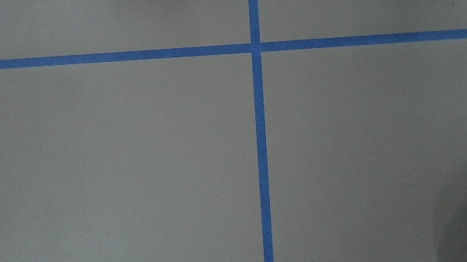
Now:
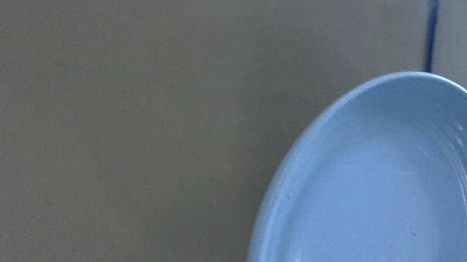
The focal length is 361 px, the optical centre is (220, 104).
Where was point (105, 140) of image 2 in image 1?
[424, 220]
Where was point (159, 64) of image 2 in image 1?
[448, 176]
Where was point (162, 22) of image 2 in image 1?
[446, 153]
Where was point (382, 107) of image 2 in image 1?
out of view
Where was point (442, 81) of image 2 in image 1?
out of view
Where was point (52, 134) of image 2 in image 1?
[398, 220]
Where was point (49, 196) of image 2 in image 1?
[400, 251]
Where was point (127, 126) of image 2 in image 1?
[435, 212]
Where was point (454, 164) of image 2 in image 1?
out of view
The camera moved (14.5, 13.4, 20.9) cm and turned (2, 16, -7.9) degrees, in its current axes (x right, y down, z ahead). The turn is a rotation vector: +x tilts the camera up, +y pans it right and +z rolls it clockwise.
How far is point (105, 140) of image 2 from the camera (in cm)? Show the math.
Same point in image 1: (424, 220)
Lens distortion: small
Corrected for the turn = (424, 220) rotated by (-2, -16, 7.9) degrees = (292, 240)
Parallax in x = 292 - 105 = 187 px
Pixels from centre = 292 - 220 = 72 px
Depth = (focal length * move right - pixels from centre * move ahead) / parallax = (361 * 14.5 - 72 * 20.9) / 187 = (5234.5 - 1504.8) / 187 = 3729.7 / 187 = 19.9 cm
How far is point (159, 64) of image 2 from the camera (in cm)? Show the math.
Same point in image 1: (448, 176)
Lens distortion: small
Corrected for the turn = (448, 176) rotated by (-2, -16, 7.9) degrees = (316, 201)
Parallax in x = 316 - 159 = 157 px
Pixels from centre = 316 - 220 = 96 px
Depth = (focal length * move right - pixels from centre * move ahead) / parallax = (361 * 14.5 - 96 * 20.9) / 157 = (5234.5 - 2006.4) / 157 = 3228.1 / 157 = 20.6 cm
